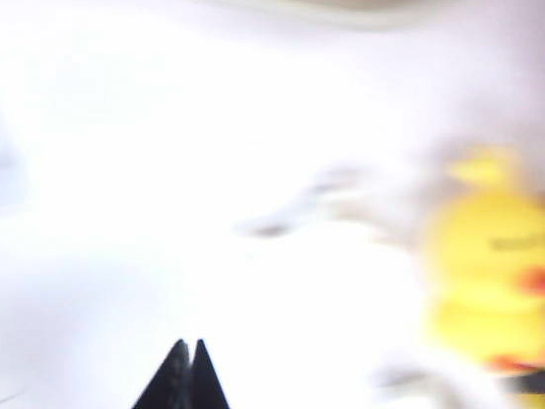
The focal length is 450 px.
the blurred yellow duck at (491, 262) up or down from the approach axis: down
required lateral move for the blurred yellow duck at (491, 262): right
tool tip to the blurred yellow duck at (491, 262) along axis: 53mm
